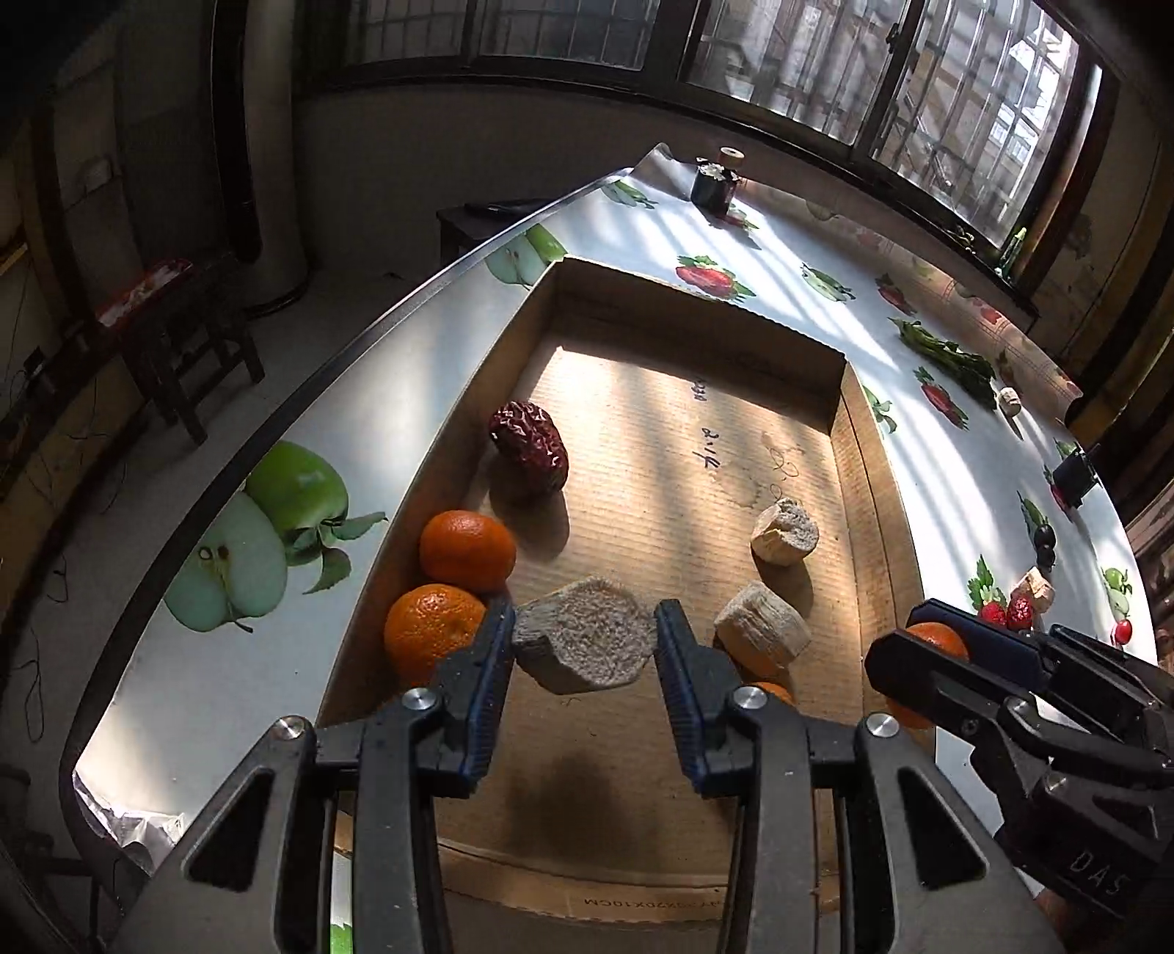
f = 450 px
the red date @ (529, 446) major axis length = 1.7 inches
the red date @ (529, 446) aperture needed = 1.0 inches
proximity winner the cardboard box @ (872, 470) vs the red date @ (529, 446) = the red date
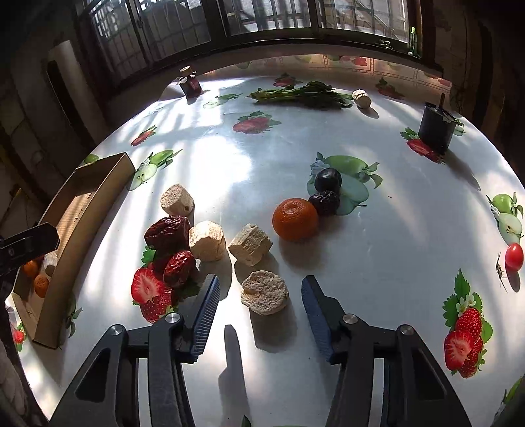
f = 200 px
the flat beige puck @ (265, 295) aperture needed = 1.1 inches
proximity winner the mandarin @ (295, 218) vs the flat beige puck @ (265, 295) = the flat beige puck
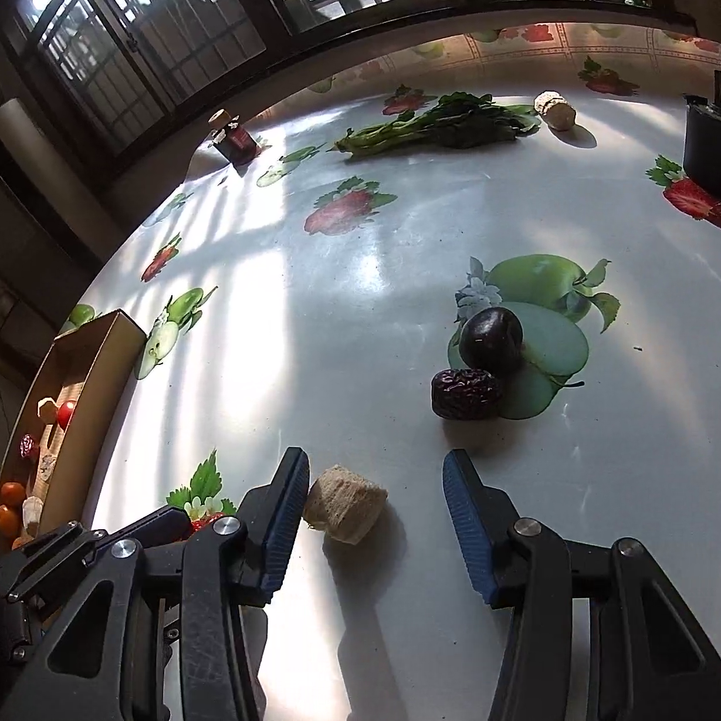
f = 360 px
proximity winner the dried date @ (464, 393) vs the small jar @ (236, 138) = the dried date
